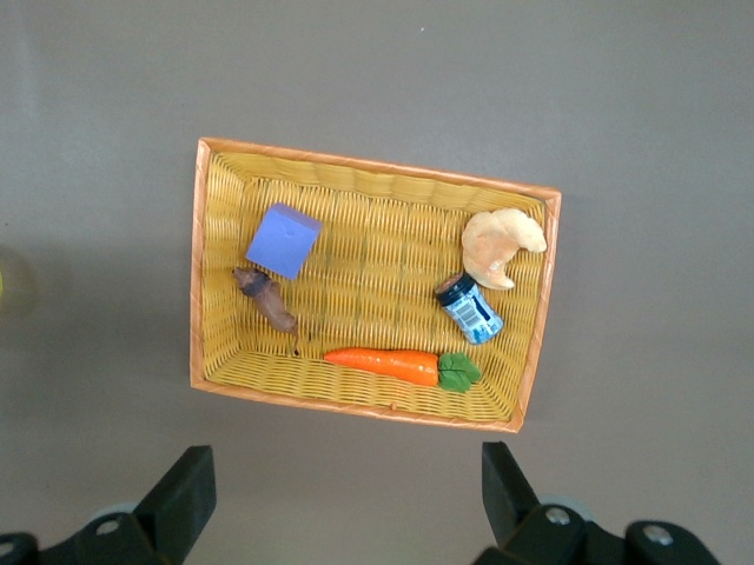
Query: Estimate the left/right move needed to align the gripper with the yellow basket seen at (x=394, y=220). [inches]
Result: 1.3 inches to the right
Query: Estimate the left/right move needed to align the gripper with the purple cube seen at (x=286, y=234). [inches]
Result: 3.4 inches to the left
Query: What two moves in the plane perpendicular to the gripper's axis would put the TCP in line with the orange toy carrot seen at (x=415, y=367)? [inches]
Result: 2.3 inches to the right, then 3.4 inches down
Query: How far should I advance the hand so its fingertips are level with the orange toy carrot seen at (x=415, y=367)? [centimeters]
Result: 38.0 centimeters
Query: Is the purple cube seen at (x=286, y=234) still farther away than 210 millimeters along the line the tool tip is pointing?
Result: yep
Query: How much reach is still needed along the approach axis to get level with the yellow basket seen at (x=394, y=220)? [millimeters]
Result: 398 millimeters
